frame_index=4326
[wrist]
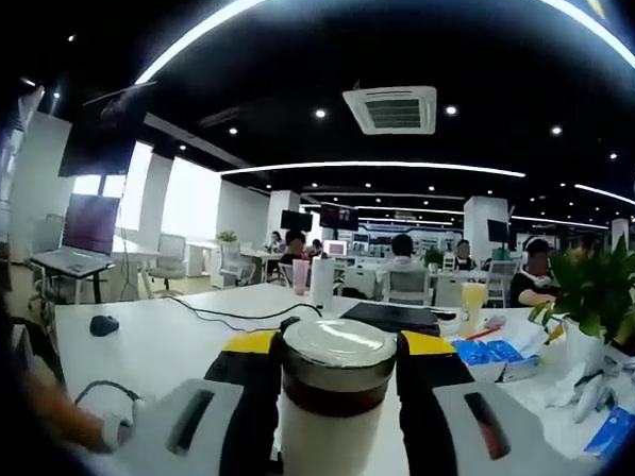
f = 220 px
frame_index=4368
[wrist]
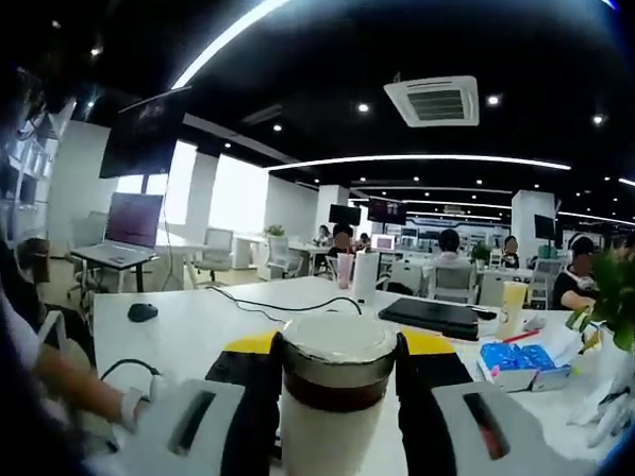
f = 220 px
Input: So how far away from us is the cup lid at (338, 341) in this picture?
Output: about 0.3 feet
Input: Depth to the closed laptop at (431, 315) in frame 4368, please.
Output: about 2.1 feet
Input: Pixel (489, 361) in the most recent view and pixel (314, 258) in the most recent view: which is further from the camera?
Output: pixel (314, 258) in the most recent view
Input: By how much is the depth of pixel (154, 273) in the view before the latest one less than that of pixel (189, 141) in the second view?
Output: 5.2 feet
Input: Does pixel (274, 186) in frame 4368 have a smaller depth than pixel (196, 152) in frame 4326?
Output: no
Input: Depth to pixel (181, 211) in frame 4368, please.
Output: about 13.1 feet
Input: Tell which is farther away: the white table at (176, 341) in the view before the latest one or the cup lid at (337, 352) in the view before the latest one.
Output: the white table
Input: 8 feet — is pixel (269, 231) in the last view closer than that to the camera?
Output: no
